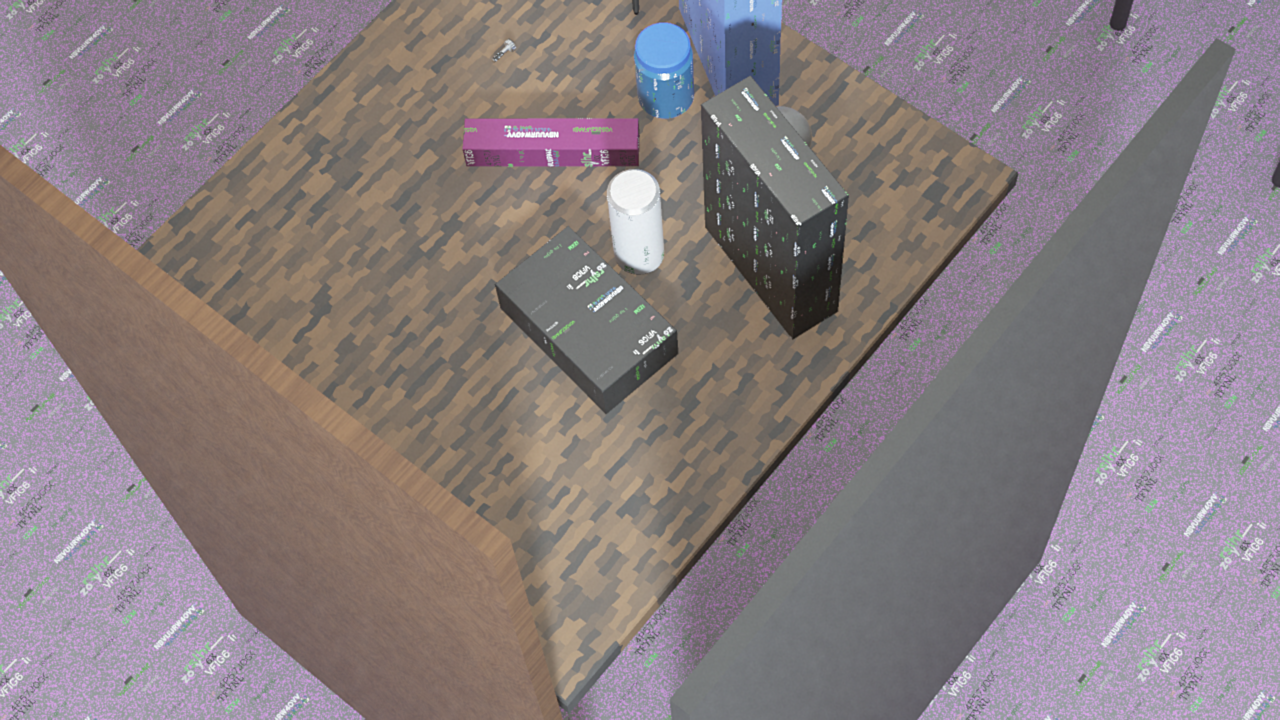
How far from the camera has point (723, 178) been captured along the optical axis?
2.002 metres

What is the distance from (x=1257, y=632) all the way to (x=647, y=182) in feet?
4.450

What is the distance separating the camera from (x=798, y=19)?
339.0cm

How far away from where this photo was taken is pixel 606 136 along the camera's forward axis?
2.168 metres

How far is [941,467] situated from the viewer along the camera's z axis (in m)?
1.813

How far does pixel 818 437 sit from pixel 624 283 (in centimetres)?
104.9

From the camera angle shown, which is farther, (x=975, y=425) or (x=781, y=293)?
(x=781, y=293)

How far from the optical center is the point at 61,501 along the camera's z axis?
3070 mm

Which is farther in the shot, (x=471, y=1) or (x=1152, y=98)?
(x=1152, y=98)

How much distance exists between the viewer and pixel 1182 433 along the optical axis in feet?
9.952

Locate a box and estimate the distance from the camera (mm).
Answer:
[552,142], 2168 mm

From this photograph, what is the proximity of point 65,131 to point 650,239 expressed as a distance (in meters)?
1.631

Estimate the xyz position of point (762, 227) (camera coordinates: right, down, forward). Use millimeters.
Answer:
(119, -129, 1976)

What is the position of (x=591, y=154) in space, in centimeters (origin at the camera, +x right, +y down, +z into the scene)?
(-5.2, -22.0, 217.1)

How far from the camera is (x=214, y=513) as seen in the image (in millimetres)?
2319

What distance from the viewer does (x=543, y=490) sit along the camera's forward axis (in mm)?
2032

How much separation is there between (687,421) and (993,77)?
146.9cm

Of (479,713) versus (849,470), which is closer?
(479,713)
